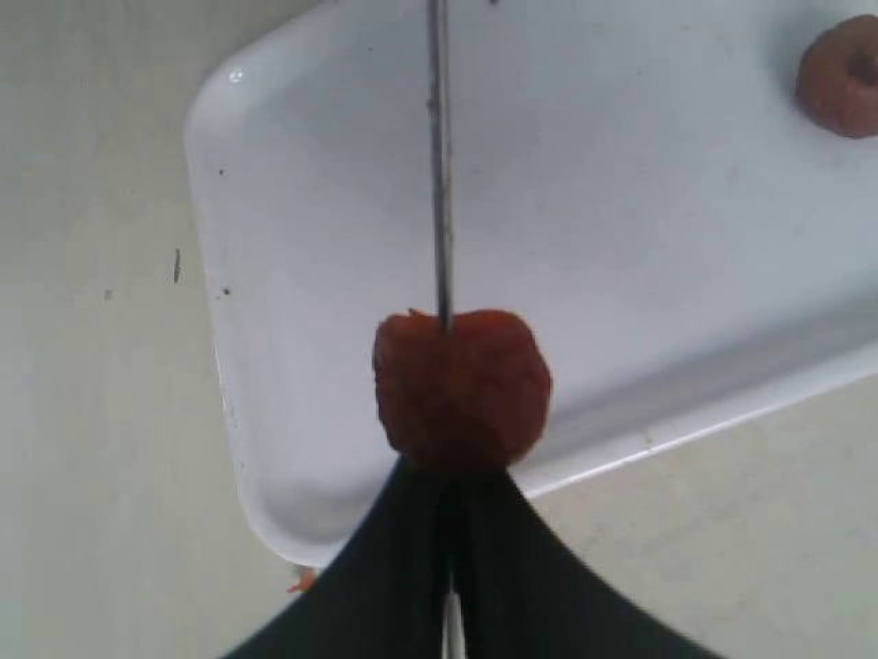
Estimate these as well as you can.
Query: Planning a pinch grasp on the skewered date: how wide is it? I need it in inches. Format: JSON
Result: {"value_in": 1.1}
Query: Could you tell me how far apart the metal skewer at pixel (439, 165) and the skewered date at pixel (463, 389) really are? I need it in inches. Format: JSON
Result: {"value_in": 5.4}
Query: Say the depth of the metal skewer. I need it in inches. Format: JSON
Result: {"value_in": 8.8}
